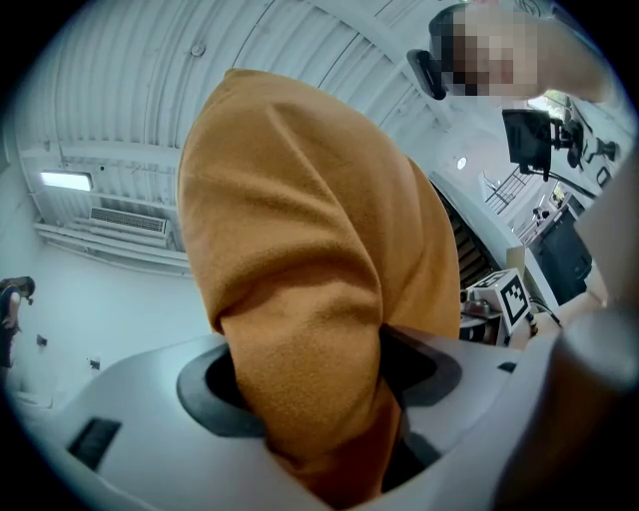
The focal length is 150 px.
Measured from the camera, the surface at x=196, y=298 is 6 ft away.
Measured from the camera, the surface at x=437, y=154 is 4 ft away.
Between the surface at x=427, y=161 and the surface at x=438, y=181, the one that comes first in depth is the surface at x=427, y=161.
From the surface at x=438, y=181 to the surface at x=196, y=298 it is 12 ft.
